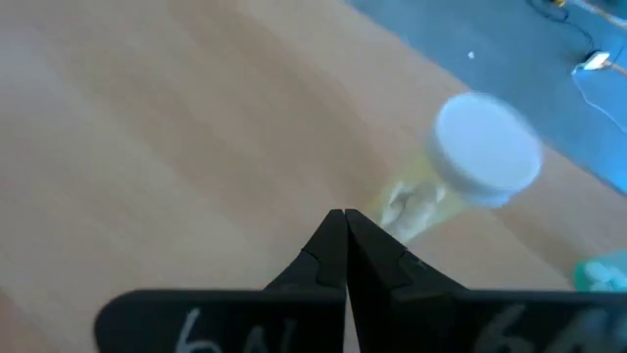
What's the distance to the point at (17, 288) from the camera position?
It's about 97 mm away.
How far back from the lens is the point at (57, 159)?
Looks like 117 mm.
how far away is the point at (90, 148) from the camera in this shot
Around 121 mm.
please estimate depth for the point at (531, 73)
Estimated at 1823 mm.
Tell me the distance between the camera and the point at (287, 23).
169 mm or so.
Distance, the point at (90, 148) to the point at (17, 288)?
Best guess: 52 mm.
